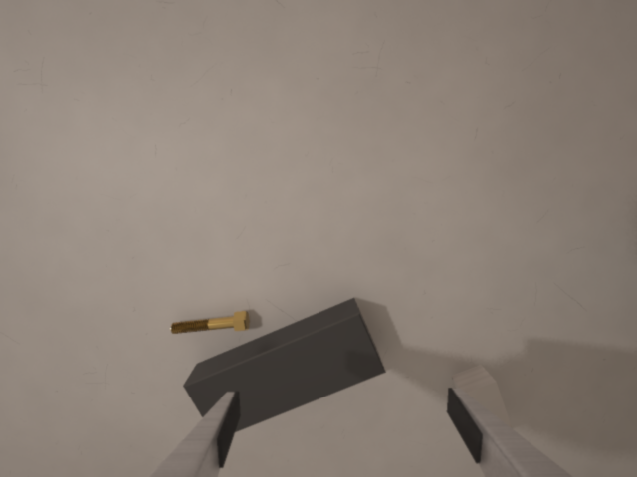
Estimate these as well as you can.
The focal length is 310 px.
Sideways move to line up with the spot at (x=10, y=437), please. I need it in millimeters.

Left: 241 mm.

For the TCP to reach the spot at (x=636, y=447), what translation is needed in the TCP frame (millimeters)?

Right: 242 mm; down: 116 mm; forward: 95 mm.

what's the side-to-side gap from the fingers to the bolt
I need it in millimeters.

Left: 80 mm.

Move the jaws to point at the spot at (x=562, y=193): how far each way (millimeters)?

Right: 151 mm; up: 84 mm.

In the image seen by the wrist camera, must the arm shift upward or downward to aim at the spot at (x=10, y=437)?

Down.

